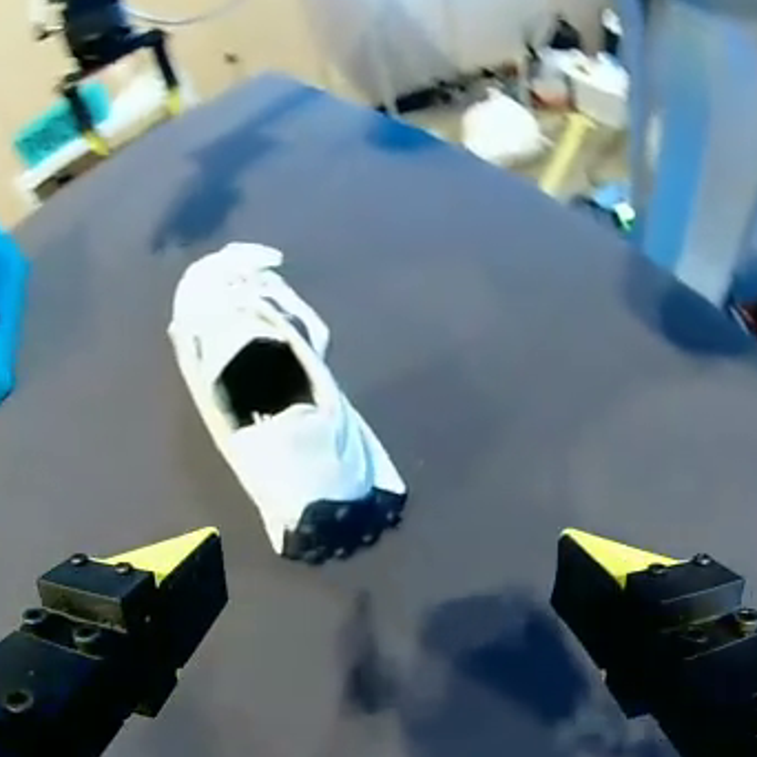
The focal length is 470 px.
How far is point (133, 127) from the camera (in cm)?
155.3
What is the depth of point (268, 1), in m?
1.615
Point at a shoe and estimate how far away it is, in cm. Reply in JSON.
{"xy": [304, 454], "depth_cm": 20.6}
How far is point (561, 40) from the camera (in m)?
2.088
